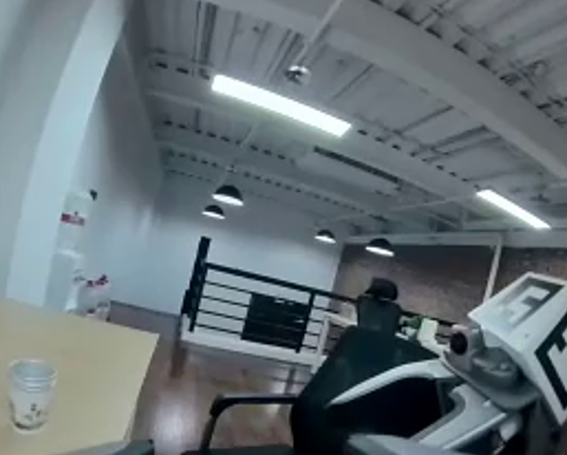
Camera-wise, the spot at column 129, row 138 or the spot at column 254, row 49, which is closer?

spot at column 254, row 49

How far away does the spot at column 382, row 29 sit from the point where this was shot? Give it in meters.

2.20

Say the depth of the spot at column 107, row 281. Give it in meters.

3.10

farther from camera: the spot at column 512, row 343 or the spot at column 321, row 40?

spot at column 321, row 40

